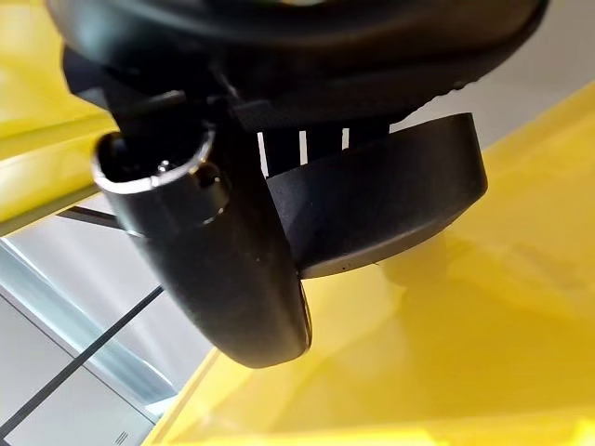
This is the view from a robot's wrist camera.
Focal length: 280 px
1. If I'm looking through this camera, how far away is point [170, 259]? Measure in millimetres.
60
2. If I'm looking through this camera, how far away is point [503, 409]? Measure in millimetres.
102
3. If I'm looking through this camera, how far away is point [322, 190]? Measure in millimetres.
80
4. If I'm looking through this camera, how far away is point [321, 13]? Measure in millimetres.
41
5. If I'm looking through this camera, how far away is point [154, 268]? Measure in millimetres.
64
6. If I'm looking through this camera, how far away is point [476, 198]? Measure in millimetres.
84
